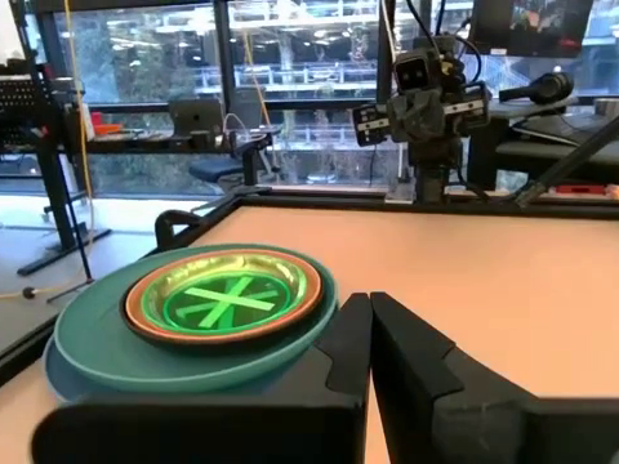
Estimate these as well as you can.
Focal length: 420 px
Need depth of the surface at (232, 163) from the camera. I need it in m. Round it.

2.86

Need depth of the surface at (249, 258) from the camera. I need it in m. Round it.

0.48

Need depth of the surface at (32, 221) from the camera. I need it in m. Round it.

3.24

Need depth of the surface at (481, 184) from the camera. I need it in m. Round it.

1.06

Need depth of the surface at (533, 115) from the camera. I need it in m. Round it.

1.06

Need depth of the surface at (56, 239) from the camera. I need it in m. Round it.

2.96

